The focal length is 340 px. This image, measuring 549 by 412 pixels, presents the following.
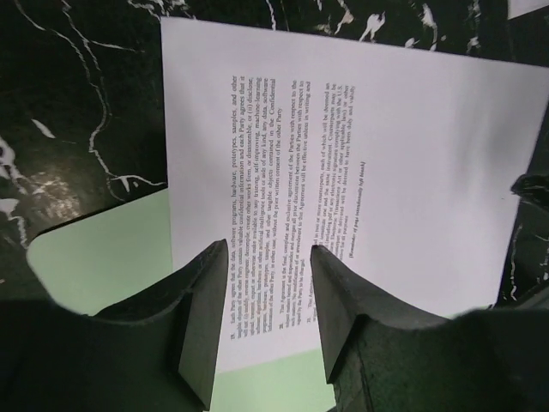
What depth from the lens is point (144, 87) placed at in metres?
0.16

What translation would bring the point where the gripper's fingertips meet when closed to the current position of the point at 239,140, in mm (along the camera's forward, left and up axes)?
(33, 18, 57)

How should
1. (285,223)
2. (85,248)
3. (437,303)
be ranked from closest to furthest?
(85,248) < (285,223) < (437,303)

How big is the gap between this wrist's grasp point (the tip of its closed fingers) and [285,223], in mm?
59

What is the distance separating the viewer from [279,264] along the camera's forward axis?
0.21 meters

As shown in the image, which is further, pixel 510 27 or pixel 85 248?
pixel 510 27

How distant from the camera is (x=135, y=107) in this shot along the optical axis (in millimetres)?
159

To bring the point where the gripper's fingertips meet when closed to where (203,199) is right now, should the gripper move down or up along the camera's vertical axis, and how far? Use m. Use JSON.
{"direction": "up", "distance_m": 0.025}

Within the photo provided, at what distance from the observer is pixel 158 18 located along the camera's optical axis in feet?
0.50

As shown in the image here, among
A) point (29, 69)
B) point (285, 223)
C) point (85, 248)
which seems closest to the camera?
point (29, 69)

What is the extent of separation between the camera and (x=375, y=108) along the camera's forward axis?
209mm

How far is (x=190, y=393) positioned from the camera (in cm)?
8.4

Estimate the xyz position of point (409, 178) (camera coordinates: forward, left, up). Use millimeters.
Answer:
(235, -94, 22)

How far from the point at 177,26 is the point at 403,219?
0.19 m

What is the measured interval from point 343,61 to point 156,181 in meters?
0.12

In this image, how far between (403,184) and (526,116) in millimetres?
127

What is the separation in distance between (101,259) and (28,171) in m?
0.05

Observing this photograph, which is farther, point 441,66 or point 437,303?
point 437,303

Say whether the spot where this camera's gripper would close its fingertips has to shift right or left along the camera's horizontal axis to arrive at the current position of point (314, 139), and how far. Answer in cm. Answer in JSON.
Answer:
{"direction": "right", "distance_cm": 2.5}

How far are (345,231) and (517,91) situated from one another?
0.17 m

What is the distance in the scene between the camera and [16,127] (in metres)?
0.14

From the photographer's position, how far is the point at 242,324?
8.50 inches

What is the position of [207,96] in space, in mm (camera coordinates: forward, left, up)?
(170, 35, 57)

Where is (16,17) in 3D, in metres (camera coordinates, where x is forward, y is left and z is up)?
(0.135, 0.105, 0.078)

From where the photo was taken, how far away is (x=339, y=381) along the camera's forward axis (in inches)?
3.66

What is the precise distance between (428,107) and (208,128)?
0.15m

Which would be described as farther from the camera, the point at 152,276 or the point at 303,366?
the point at 303,366
